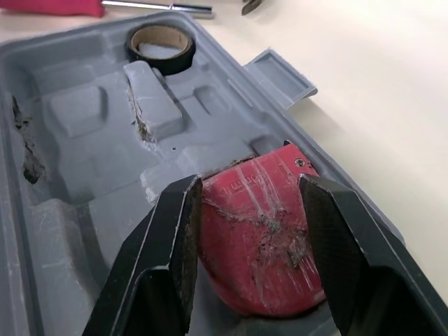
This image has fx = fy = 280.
breadth of the red tape measure at (x=262, y=224): 0.037 meters
physical length of the red tape measure at (x=262, y=224): 0.060 meters
the red tape measure at (x=262, y=224) distance from lens: 0.098 meters
